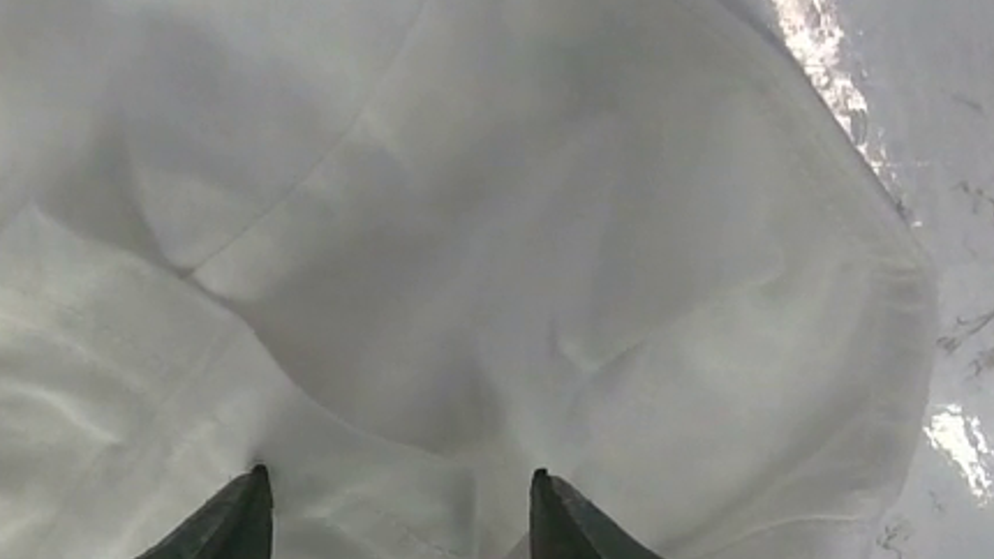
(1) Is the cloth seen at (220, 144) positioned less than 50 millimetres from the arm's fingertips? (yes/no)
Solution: No
